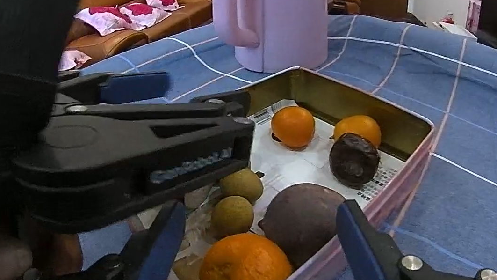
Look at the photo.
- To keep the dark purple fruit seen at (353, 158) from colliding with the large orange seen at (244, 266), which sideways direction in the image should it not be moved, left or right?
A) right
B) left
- B
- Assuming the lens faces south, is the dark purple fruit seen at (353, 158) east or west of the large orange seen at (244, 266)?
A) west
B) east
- A
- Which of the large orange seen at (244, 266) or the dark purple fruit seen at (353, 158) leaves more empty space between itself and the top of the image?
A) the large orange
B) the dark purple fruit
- A
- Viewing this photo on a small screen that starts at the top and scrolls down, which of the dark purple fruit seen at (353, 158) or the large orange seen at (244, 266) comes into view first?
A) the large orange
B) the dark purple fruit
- B
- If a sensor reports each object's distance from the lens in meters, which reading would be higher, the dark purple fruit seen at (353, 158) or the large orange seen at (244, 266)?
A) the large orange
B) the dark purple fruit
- B
